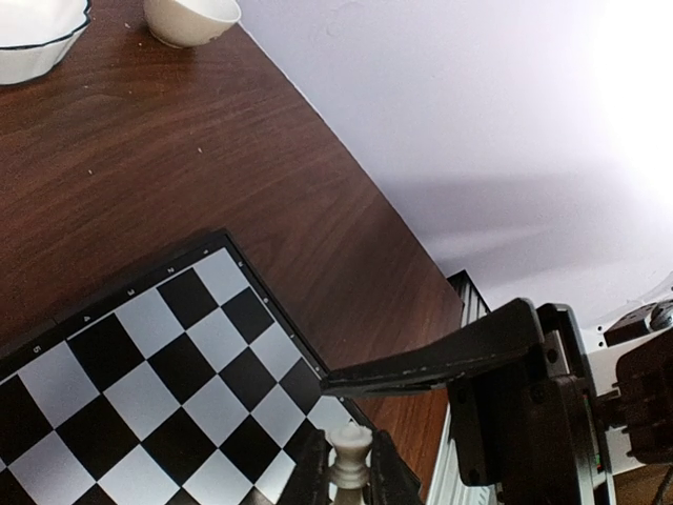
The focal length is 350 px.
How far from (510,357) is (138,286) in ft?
0.630

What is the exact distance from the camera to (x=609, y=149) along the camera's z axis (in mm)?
416

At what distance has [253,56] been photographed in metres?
0.431

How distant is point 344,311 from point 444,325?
20.1cm

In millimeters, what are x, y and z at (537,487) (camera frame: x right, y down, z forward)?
(72, 84, 101)

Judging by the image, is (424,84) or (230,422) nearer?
(230,422)

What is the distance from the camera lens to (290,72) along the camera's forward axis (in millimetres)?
527

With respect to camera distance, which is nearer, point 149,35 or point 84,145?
point 84,145

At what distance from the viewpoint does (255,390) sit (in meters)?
0.208

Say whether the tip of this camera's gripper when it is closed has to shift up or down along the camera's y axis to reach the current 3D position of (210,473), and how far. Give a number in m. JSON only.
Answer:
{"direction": "down", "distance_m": 0.062}

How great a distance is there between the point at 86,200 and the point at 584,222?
0.634 metres

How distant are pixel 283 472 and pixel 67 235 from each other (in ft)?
0.653

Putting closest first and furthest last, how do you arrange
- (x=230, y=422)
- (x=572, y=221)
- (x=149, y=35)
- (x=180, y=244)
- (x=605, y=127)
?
(x=230, y=422) < (x=180, y=244) < (x=149, y=35) < (x=605, y=127) < (x=572, y=221)

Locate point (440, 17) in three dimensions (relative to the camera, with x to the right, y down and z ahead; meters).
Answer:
(0.134, -0.350, 0.412)

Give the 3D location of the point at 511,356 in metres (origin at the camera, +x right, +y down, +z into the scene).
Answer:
(0.058, 0.033, 0.112)

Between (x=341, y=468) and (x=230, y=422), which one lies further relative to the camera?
(x=230, y=422)

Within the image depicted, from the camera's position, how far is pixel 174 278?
20.2cm

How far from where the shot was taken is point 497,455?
5.01 inches

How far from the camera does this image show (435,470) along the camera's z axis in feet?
1.048

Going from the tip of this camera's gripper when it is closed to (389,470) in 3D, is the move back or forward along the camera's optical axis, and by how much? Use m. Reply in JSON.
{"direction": "back", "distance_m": 0.023}

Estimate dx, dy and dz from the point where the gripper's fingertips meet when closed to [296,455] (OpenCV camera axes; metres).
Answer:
(-0.034, 0.071, 0.112)

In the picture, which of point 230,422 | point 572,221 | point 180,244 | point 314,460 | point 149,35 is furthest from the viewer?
point 572,221

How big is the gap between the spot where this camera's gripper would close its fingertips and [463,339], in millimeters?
51

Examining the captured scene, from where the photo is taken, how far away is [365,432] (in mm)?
86

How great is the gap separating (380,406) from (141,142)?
308 mm

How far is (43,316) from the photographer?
0.468 ft

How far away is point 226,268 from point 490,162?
0.432 metres
